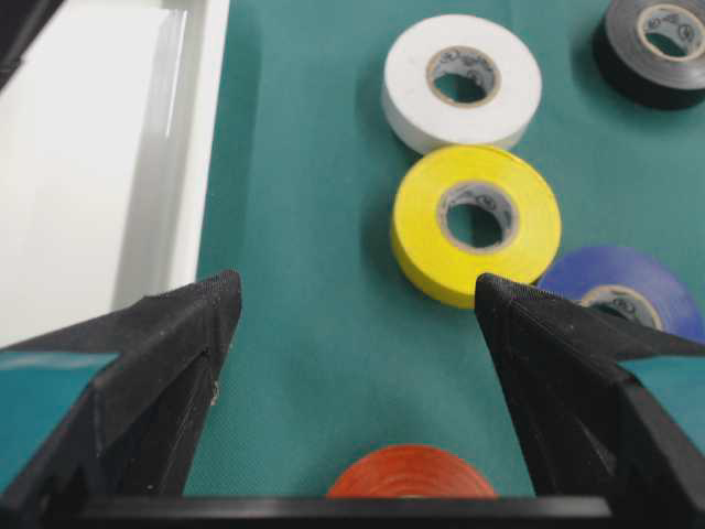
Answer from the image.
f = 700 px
1. Pixel (434, 315) or pixel (65, 374), which one's closer?
pixel (65, 374)
2. At what distance from the camera does pixel (155, 447) appear? Use mm. Digits only.
130
3. Of pixel (292, 46) and pixel (480, 376), which lies nearer to the camera?
pixel (480, 376)
4. Which has the larger depth value, pixel (560, 445) or pixel (55, 169)?
pixel (55, 169)
5. How far from pixel (434, 315) is pixel (65, 374)? Use mm. Digits only.
225
